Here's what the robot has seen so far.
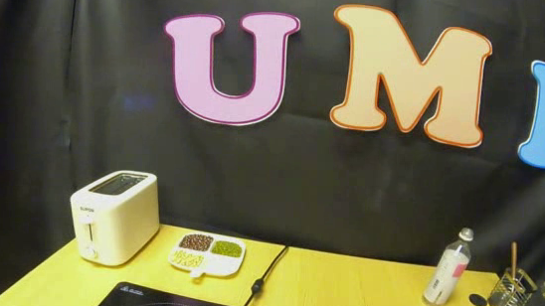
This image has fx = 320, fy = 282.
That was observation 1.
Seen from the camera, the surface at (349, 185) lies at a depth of 675 mm.
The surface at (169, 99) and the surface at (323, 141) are 364 mm apart.
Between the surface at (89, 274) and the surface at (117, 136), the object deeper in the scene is the surface at (117, 136).
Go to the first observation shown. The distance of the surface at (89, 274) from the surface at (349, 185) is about 583 mm.
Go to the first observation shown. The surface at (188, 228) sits 758 mm from the camera.
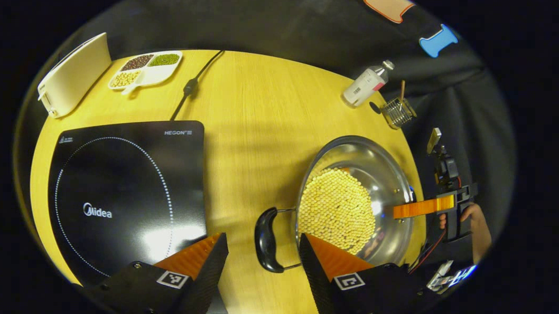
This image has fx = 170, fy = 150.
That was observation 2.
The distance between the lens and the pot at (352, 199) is 268 mm.
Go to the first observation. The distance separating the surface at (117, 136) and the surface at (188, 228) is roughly 326 mm.
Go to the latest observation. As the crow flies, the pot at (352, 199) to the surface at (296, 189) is 108 mm.
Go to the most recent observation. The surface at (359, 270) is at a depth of 71 mm.
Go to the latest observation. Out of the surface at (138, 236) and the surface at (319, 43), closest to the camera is the surface at (138, 236).
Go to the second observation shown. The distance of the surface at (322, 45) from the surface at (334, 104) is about 200 mm.
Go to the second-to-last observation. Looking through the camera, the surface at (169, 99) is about 712 mm away.
